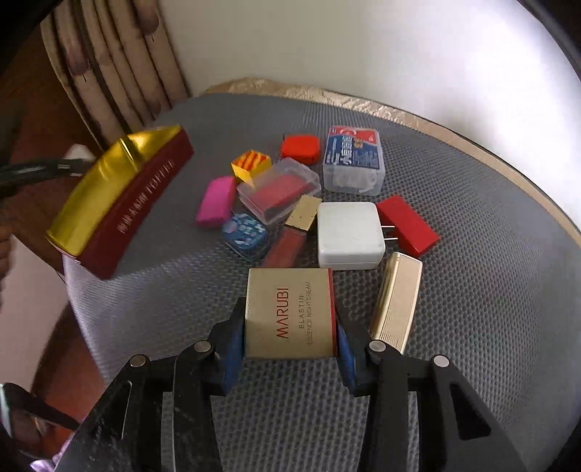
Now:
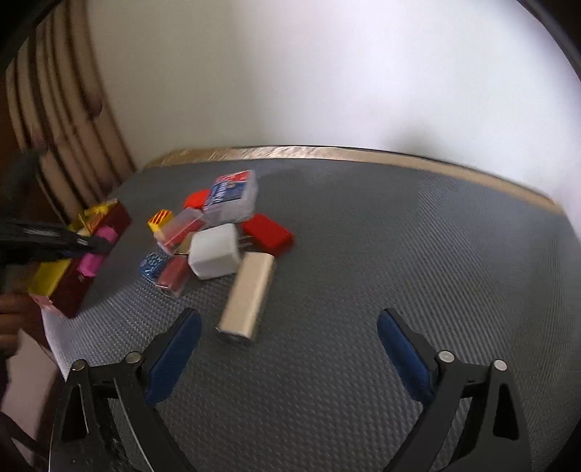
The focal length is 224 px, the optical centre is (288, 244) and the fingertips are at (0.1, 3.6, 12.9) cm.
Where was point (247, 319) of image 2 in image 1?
[403, 344]
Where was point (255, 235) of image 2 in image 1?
[397, 227]
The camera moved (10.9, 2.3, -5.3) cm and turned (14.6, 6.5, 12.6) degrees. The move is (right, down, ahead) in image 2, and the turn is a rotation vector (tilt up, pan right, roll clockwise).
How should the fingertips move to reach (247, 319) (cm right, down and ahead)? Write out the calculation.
Match in image 1: (403, 344)
Lens distortion: too large to triangulate
Depth: about 17.0 cm
Right of the camera: about -3.3 cm
Down from the camera: about 6.0 cm
Offset = (right, down, depth) - fingertips = (-3.3, 6.0, 17.0) - (0.1, 3.6, 12.9) = (-3.4, 2.4, 4.1) cm
Would closing now pinch that exact spot? no
